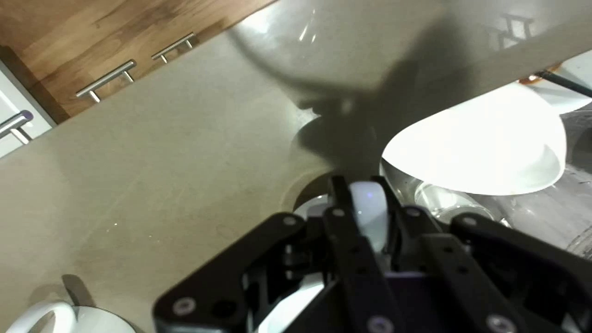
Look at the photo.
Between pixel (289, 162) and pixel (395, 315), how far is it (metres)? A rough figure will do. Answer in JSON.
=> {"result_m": 0.15}
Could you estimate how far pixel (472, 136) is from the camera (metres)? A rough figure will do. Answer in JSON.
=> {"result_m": 0.30}
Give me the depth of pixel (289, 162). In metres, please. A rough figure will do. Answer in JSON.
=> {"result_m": 0.22}
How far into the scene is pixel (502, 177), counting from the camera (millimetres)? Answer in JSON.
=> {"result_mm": 332}
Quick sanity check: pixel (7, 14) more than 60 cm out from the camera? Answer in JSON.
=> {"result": true}
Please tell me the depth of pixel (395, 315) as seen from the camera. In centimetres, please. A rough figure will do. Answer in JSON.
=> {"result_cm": 7}
